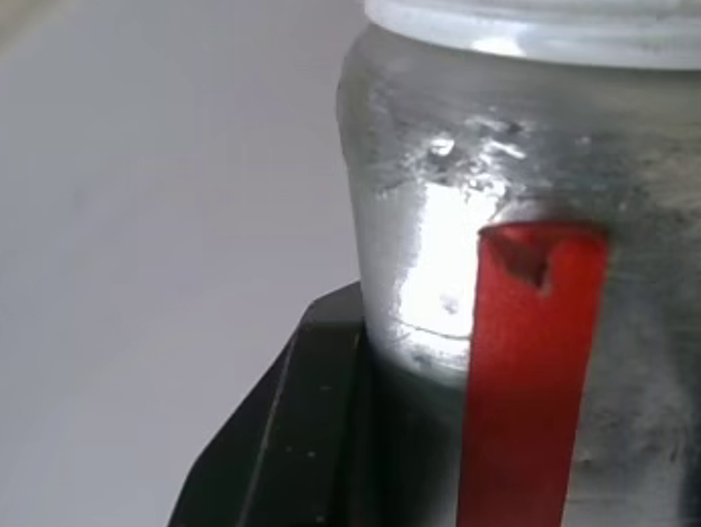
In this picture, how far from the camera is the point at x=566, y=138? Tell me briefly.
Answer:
Around 0.057 meters.
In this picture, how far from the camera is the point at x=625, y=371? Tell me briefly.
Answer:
Around 0.062 meters.
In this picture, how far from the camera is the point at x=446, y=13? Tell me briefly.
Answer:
Around 0.060 meters.
